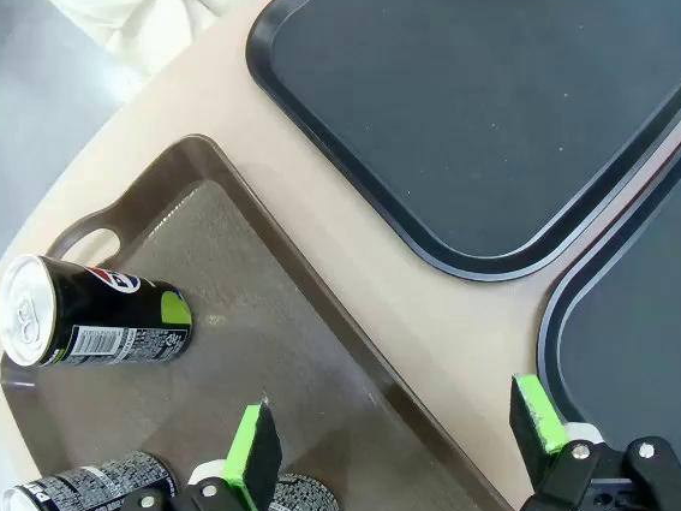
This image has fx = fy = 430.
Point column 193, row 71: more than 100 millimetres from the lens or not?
Yep.

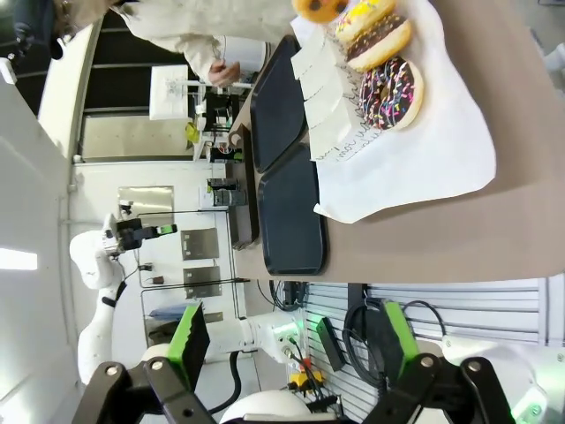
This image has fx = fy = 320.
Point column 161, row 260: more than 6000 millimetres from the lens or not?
Nope.

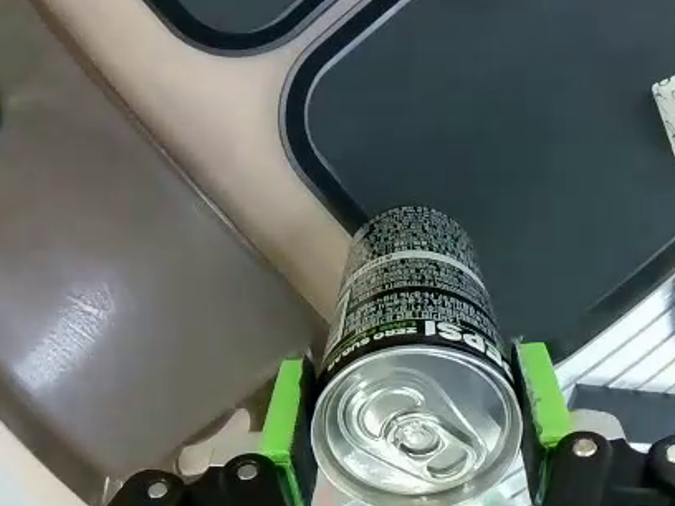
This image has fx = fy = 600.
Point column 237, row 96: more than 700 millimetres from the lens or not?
Nope.

